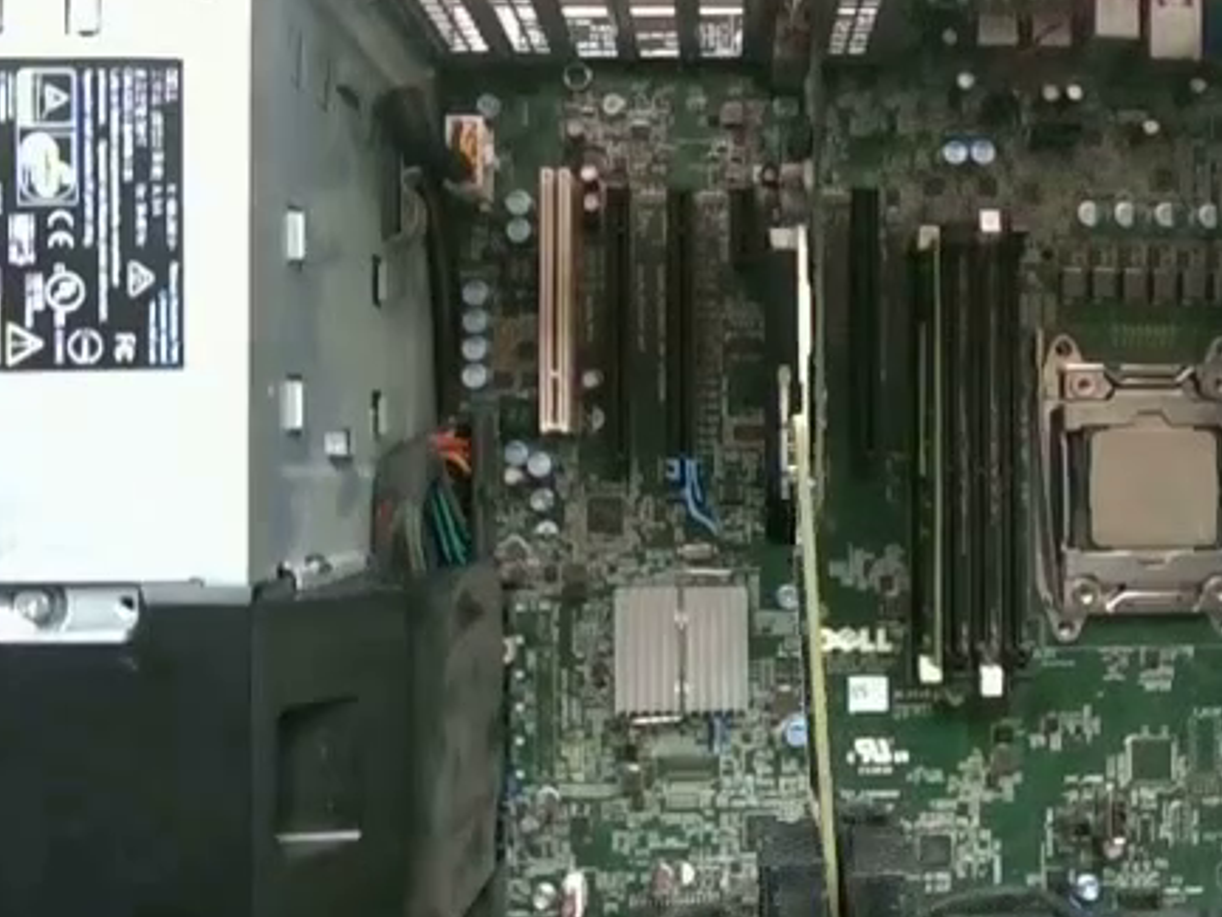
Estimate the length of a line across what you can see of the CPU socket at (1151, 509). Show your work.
True size ≈ 8.3 cm
Endpoints: (1151, 365), (1151, 613)
Apparent size = 613 - 365 = 248 px
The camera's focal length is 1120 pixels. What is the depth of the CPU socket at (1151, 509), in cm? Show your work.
Depth = focal length * true size / apparent size = 1120 * 8.3 / 248 = 37.5 cm
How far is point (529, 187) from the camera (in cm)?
37.3
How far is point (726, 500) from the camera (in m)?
0.374
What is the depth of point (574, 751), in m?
0.372
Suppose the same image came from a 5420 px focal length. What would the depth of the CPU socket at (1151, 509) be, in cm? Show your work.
Depth = focal length * true size / apparent size = 5420 * 8.3 / 248 = 181.4 cm
